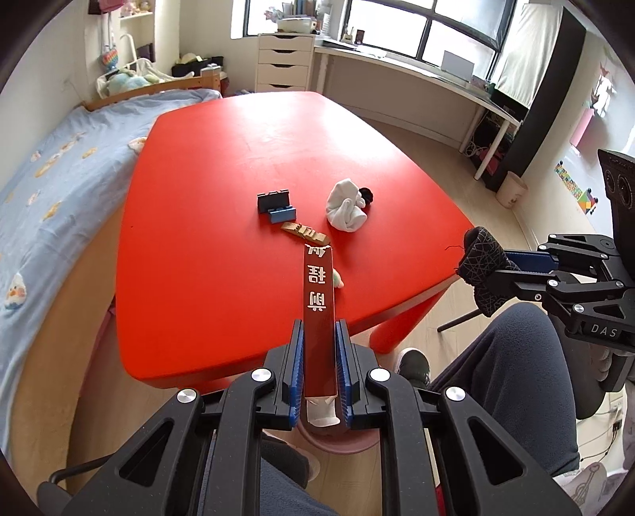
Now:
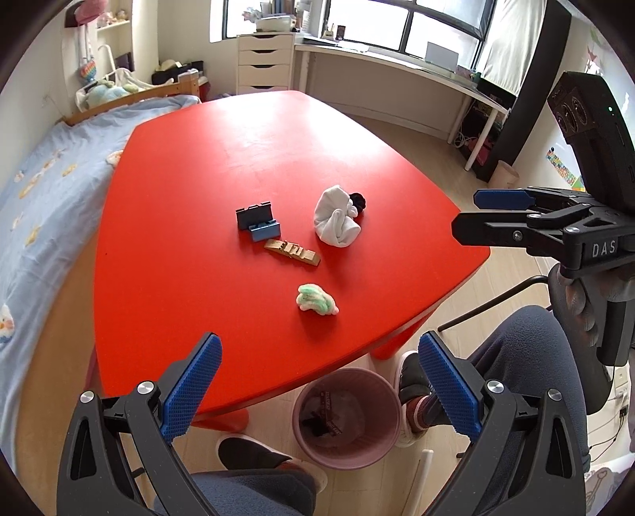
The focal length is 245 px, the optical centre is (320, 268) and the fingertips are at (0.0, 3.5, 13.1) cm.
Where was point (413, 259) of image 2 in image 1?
[414, 248]
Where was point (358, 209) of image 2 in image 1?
[366, 201]
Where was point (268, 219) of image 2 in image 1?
[285, 205]
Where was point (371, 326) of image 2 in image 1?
[371, 301]
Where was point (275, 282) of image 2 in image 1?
[289, 259]
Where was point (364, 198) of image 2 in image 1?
[372, 193]
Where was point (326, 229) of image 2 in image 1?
[336, 216]
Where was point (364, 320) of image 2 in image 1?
[366, 295]
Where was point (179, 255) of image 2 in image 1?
[203, 231]
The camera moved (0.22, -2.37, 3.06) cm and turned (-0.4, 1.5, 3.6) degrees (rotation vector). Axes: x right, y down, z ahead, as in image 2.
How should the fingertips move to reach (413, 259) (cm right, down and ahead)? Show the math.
In image 1: (414, 248)
Lens distortion: too large to triangulate
Depth ≈ 26.8 cm
Right of the camera ≈ 10.8 cm
Down from the camera ≈ -1.1 cm
Offset = (right, down, depth) − fingertips = (10.8, -1.1, 26.8) − (0.0, 3.5, 13.1) = (10.8, -4.6, 13.7) cm
If I closed now, would that point be between the fingertips? no
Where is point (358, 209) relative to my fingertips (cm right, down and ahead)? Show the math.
In image 1: (366, 201)
Lens distortion: too large to triangulate
Depth ≈ 28.8 cm
Right of the camera ≈ 4.7 cm
Down from the camera ≈ -7.2 cm
Offset = (right, down, depth) − fingertips = (4.7, -7.2, 28.8) − (0.0, 3.5, 13.1) = (4.7, -10.7, 15.7) cm
If I closed now, would that point be between the fingertips? no
